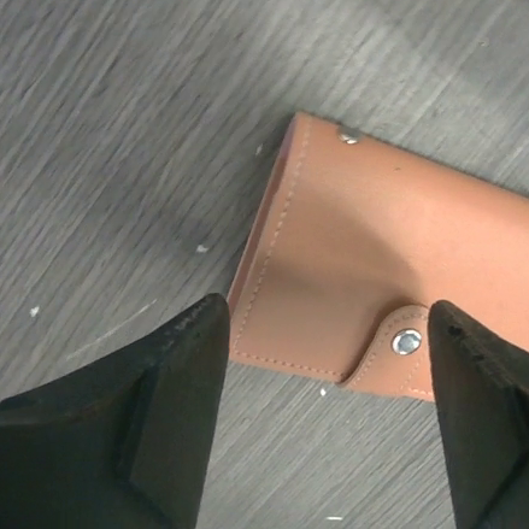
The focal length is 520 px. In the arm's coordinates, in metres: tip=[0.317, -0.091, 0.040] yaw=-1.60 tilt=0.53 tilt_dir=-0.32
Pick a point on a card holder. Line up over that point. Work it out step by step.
Card holder: pixel (403, 252)
Going straight down, the gripper lands at: (323, 295)
Error right in the image ≈ 0.024 m
Error up in the image ≈ 0.013 m
Image right, in the arm's axes = (cos(yaw), sin(yaw)) = (cos(-1.60), sin(-1.60)) = (-0.029, -1.000)
Image up, in the arm's axes = (-sin(yaw), cos(yaw)) = (1.000, -0.029)
Move = error right × image right + error up × image up = 0.024 × (-0.029, -1.000) + 0.013 × (1.000, -0.029) = (0.012, -0.024) m
New position = tip + move = (0.317, -0.091) + (0.012, -0.024) = (0.329, -0.115) m
Distance to move = √(0.012² + (-0.024)²) = 0.027 m
Already lined up (within 0.02 m)? 0.027 ≥ 0.02, so no
